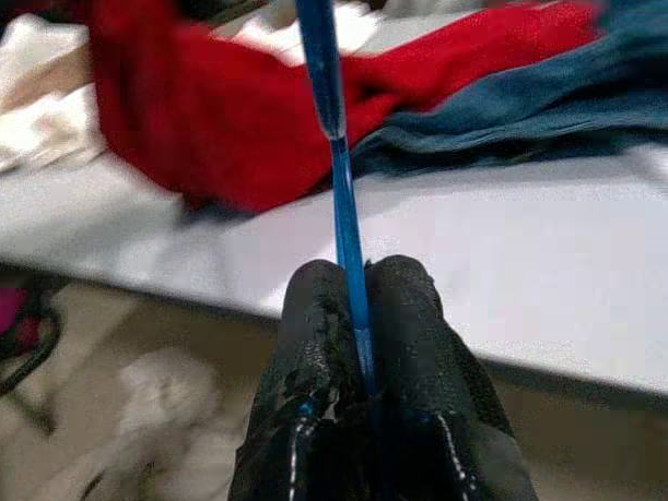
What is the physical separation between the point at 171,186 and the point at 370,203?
135mm

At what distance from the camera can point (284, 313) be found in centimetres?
7.6

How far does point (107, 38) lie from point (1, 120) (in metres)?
0.420

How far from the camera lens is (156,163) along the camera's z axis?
0.918 feet

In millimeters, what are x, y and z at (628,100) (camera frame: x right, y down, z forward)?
(190, -97, 284)

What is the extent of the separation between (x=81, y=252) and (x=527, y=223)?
0.943 feet

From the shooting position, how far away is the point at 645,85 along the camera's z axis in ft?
0.921

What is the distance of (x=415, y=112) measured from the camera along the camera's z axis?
0.315 metres

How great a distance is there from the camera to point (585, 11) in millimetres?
360

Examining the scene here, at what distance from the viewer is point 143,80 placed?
0.237 meters

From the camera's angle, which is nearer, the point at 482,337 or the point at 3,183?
the point at 482,337

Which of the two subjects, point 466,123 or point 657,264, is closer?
point 657,264

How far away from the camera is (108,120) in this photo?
0.839 feet

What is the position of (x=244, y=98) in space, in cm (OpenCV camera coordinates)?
(-5.3, -9.0, 26.1)

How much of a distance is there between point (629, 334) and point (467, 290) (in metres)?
0.067

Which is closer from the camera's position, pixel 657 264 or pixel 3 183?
pixel 657 264

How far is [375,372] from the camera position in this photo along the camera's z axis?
67mm
